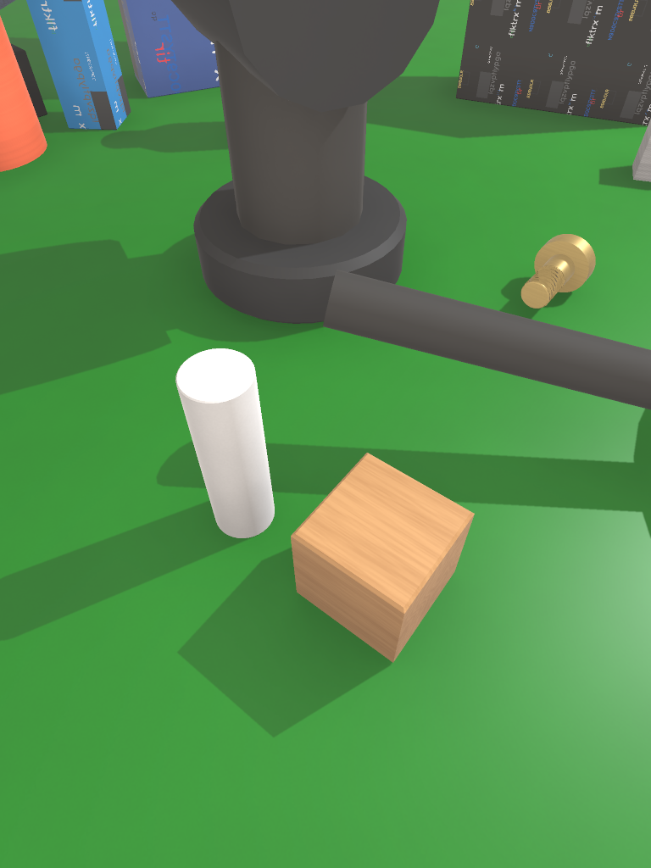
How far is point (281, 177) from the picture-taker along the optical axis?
273 mm

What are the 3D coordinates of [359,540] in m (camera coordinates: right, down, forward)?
(0.011, 0.033, 0.178)

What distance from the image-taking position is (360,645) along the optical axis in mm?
199

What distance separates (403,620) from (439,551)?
2.3 cm

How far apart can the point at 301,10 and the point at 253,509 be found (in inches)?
7.20

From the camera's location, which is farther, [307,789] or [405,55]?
[405,55]

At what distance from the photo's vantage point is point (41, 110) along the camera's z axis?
49.7 cm

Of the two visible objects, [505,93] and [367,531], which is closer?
[367,531]

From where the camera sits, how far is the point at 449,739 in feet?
0.588

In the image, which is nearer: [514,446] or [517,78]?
[514,446]

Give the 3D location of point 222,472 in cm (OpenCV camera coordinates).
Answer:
(-3.5, 1.3, 19.3)

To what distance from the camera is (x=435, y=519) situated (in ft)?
0.598

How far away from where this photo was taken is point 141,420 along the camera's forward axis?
26.8 centimetres

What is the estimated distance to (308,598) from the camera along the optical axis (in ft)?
0.678

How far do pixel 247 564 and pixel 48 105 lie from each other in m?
0.506

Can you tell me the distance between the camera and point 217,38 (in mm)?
240

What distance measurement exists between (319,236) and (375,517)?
0.174 metres

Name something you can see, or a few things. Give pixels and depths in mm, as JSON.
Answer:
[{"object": "cylinder", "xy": [229, 438], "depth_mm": 180}, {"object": "bolt", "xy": [559, 269], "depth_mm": 304}]
